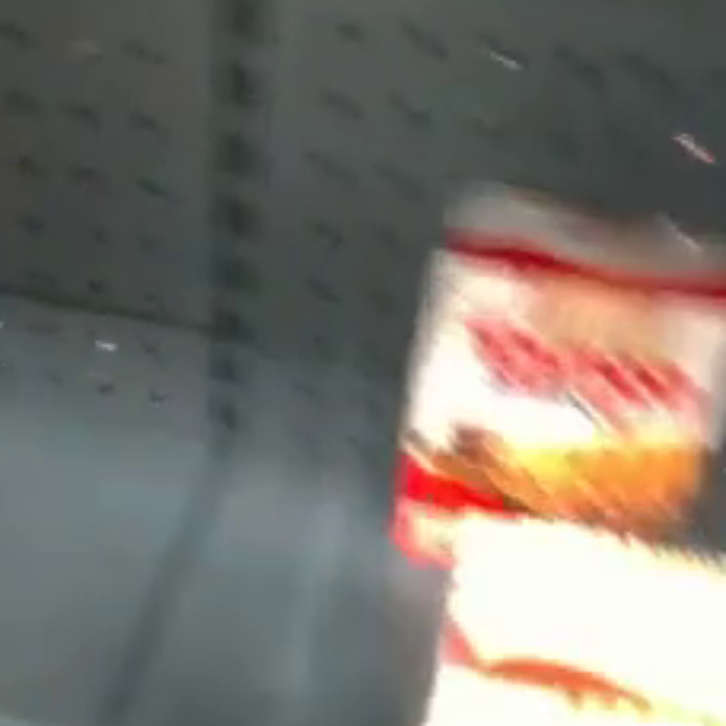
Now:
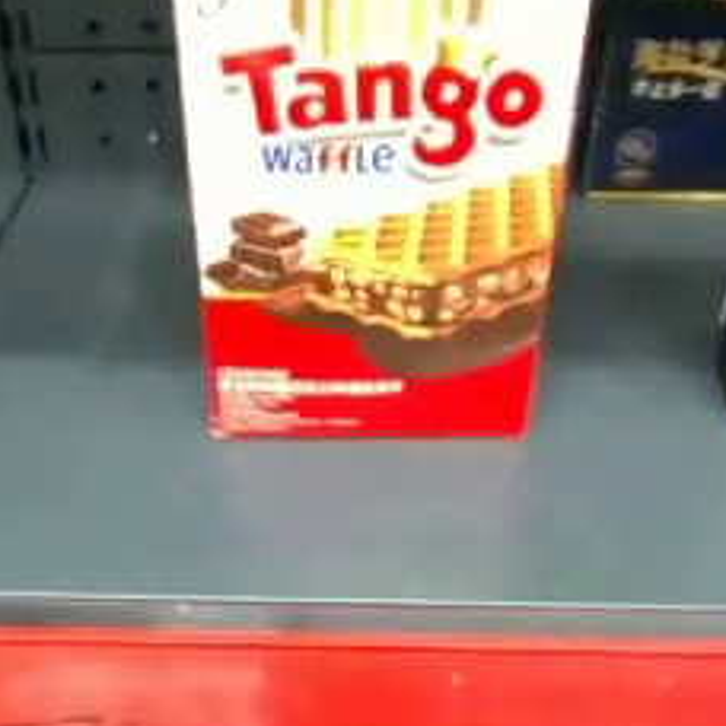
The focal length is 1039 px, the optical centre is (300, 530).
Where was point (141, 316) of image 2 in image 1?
[325, 714]
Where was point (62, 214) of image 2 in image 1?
[251, 526]
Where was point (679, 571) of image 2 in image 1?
out of view
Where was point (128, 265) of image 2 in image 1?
[315, 625]
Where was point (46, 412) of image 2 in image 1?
out of view
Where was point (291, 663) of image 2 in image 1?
out of view
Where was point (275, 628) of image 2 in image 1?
out of view
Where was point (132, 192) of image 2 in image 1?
[325, 502]
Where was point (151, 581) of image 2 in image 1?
out of view
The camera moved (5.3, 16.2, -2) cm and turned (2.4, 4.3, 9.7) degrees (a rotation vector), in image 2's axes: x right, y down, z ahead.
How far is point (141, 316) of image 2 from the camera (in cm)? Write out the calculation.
Match in image 1: (325, 714)
Lens distortion: small
Corrected for the turn = (325, 714) rotated by (-2.4, -4.3, -9.7) degrees = (282, 759)
Parallax in y = 759 - 316 = 443 px
Pixels from centre = 759 - 530 = 229 px
Depth = (focal length * move down - pixels from centre * move ahead) / parallax = (1039 * 16.2 - 229 * (-2)) / 443 = (16831.8 - (-458)) / 443 = 17289.8 / 443 = 39.0 cm
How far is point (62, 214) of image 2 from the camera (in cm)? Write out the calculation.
Match in image 1: (251, 526)
Lens distortion: small
Corrected for the turn = (251, 526) rotated by (-2.4, -4.3, -9.7) degrees = (176, 584)
Parallax in y = 584 - 214 = 370 px
Pixels from centre = 584 - 530 = 54 px
Depth = (focal length * move down - pixels from centre * move ahead) / parallax = (1039 * 16.2 - 54 * (-2)) / 370 = (16831.8 - (-108)) / 370 = 16939.8 / 370 = 45.8 cm
